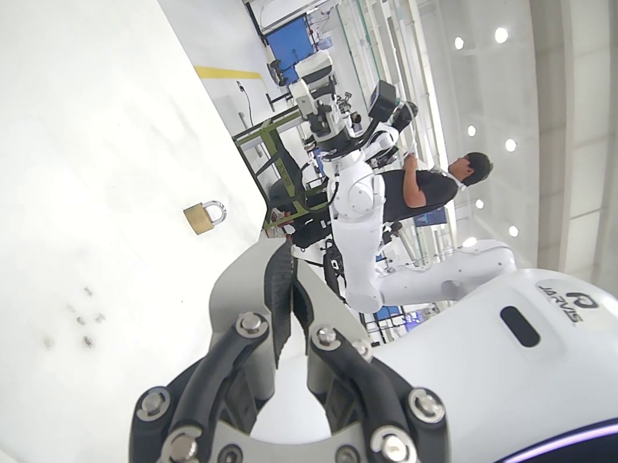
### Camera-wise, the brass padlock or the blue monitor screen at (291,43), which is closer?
The brass padlock.

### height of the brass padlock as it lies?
28 millimeters.

